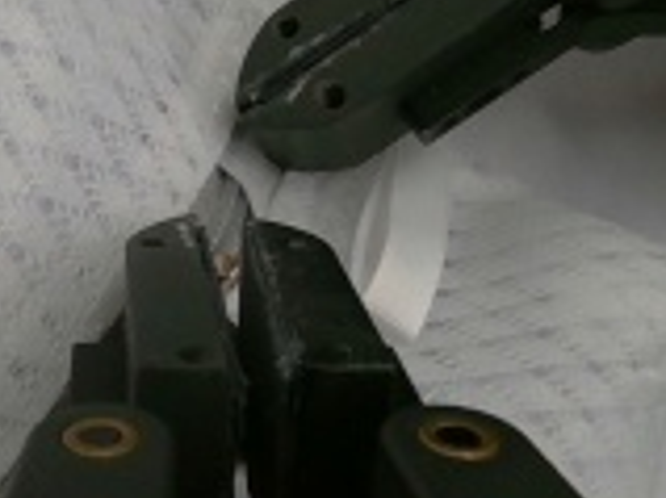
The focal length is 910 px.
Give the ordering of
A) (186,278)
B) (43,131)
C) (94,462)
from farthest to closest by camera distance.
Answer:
(43,131), (186,278), (94,462)

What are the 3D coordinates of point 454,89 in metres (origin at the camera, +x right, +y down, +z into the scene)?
(0.015, -0.021, 0.124)

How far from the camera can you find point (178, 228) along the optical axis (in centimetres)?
10.4

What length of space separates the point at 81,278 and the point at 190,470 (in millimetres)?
41

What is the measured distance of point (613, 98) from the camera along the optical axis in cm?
20.9

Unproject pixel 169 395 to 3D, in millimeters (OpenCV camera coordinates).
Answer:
(-14, 12, 75)

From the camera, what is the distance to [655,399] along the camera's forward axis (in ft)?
0.440

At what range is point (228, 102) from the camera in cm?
13.6

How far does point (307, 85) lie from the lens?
0.122 metres

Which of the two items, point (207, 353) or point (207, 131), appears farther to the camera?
point (207, 131)

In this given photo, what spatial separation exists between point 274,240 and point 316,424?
0.028 m

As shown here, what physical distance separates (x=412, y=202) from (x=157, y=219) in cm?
4.2

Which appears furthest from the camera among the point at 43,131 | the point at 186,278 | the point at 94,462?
the point at 43,131

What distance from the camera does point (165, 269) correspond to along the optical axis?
9.2 cm

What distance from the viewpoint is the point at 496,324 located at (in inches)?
5.30

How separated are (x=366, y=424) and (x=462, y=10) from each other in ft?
0.198

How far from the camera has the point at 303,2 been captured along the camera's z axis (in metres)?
0.125

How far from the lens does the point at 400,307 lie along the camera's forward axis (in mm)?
132

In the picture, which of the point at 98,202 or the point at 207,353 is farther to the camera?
the point at 98,202

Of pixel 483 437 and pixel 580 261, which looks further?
pixel 580 261

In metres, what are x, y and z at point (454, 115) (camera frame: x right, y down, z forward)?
(0.015, -0.018, 0.127)

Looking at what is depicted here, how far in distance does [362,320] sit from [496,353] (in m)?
0.053

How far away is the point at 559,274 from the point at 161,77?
63mm
